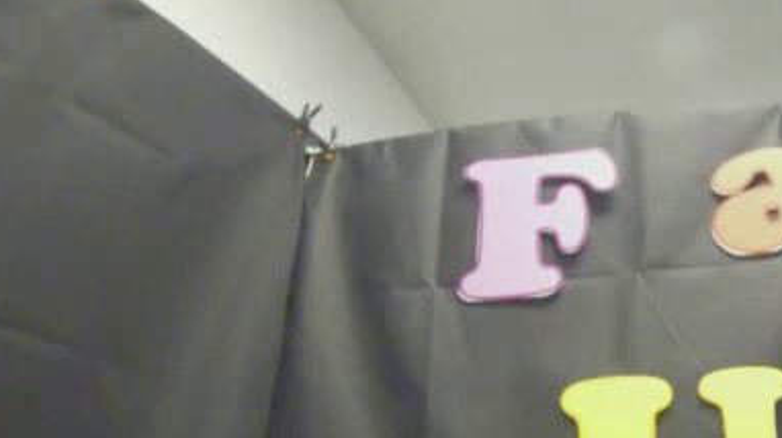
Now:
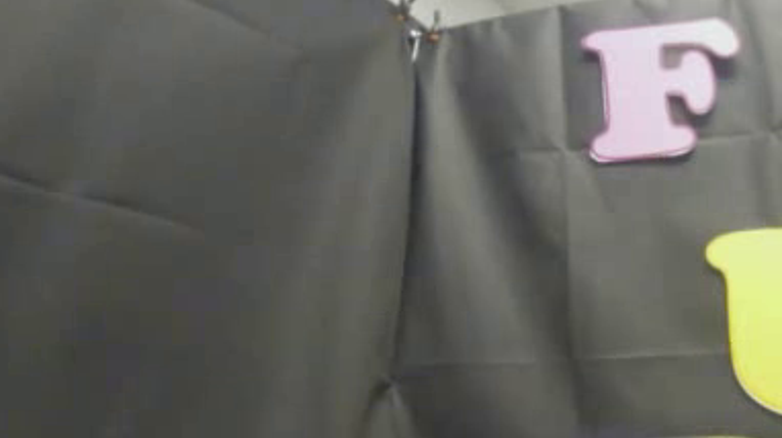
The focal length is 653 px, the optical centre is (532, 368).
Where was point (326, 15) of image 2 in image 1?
[219, 130]
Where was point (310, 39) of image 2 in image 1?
[203, 159]
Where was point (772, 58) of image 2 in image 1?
[650, 191]
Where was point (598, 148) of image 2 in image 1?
[466, 287]
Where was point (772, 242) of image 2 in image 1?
[628, 390]
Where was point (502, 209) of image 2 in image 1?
[370, 342]
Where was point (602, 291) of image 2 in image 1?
[457, 430]
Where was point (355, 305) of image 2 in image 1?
[220, 430]
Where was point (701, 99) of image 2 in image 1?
[572, 236]
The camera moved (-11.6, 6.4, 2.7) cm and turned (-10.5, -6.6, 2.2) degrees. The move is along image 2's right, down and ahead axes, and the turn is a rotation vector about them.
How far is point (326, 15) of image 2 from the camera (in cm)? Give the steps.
In image 1: (219, 130)
Lens distortion: too large to triangulate
Estimated depth ~ 109.1 cm
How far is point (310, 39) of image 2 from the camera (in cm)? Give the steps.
In image 1: (203, 159)
Lens distortion: too large to triangulate
Estimated depth ~ 104.3 cm
